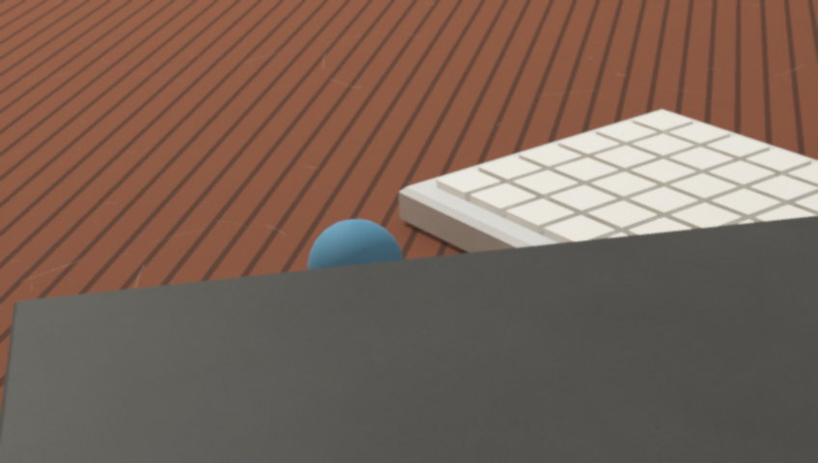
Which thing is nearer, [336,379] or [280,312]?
[336,379]

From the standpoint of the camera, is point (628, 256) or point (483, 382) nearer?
point (483, 382)

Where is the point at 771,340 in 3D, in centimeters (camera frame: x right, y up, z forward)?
(6.3, -1.9, 26.6)

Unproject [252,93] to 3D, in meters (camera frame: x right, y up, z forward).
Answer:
(-0.071, 0.062, 0.686)

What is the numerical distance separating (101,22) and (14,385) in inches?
22.48

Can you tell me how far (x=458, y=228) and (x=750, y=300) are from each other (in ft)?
0.776

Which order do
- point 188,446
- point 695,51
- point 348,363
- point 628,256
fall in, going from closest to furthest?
point 188,446 → point 348,363 → point 628,256 → point 695,51

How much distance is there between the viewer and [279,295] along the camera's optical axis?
0.949 feet

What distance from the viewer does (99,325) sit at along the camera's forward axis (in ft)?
0.918

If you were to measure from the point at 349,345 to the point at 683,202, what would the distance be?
25.9 centimetres

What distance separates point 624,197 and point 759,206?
0.045m

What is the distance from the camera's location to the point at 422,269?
0.298 metres

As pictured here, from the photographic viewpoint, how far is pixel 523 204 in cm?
51.2

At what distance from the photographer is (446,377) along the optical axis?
25.7 centimetres

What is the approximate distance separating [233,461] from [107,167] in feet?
1.263

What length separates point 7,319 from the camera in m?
0.480

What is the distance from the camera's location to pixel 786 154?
1.782ft

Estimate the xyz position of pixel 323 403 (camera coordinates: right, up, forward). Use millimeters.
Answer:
(-14, -28, 251)

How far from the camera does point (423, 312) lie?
11.05 inches

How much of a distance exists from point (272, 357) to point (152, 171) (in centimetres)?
34.3

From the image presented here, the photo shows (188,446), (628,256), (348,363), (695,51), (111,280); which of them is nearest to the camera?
(188,446)

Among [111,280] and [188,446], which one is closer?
[188,446]

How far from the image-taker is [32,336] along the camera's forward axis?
0.277 meters
